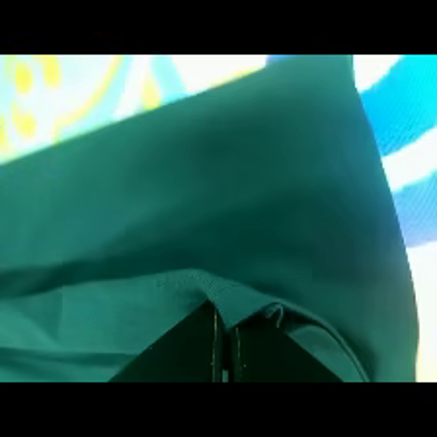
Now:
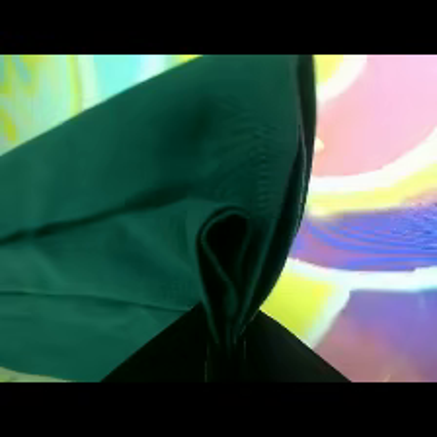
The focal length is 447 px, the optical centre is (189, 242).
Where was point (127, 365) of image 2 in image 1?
on the gripper
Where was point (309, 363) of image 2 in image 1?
on the gripper
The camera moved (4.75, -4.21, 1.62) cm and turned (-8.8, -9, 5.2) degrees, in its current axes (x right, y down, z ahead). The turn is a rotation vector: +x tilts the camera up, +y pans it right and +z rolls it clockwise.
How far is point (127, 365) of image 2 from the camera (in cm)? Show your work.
Same point in image 1: it moves with the camera, so can't triangulate
Depth by eye ~ 10.8 cm
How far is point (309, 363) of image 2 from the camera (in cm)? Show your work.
Same point in image 1: it moves with the camera, so can't triangulate
Depth by eye ~ 10.9 cm
